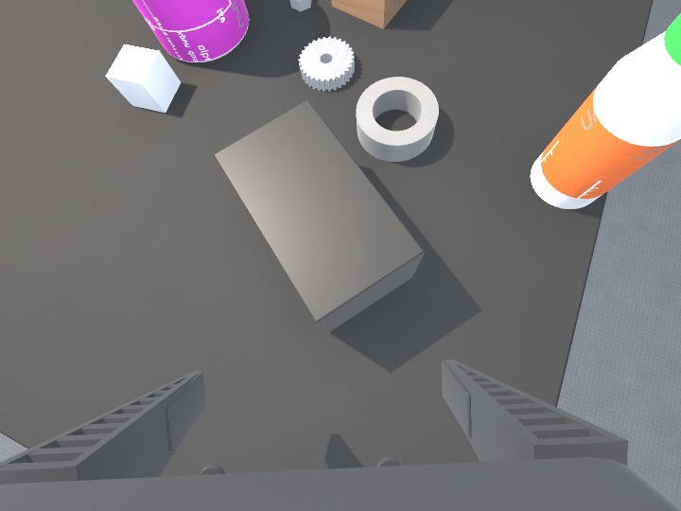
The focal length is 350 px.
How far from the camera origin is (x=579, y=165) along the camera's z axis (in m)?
0.18

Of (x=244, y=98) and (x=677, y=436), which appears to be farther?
(x=677, y=436)

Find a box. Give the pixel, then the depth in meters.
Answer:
[320, 216], 0.171 meters

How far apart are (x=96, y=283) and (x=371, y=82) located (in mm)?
236

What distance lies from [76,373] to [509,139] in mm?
315

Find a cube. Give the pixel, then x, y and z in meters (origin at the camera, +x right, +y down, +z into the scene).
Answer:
(144, 78), at (-0.135, -0.122, 0.239)

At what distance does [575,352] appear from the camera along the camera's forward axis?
2.966 ft

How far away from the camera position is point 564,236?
0.21 m

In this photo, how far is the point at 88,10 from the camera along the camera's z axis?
1.000ft

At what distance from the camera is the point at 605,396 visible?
87.0cm

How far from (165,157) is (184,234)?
6.4cm

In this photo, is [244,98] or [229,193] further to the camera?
[244,98]

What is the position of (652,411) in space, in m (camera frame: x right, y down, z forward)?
(0.762, 0.380, 0.852)

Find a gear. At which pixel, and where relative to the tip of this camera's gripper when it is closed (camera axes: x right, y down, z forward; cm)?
(326, 63), offset (-0.3, -18.9, 11.8)

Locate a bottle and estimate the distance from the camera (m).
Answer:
(616,126), 0.154 m

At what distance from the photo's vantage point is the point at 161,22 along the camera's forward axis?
242 millimetres

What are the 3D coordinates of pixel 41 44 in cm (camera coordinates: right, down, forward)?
(-25.6, -18.1, 29.8)

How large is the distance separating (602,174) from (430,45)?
0.520 ft

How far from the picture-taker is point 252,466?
19.1 centimetres

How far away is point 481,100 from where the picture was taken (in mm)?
246

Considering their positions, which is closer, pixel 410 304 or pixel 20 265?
pixel 410 304
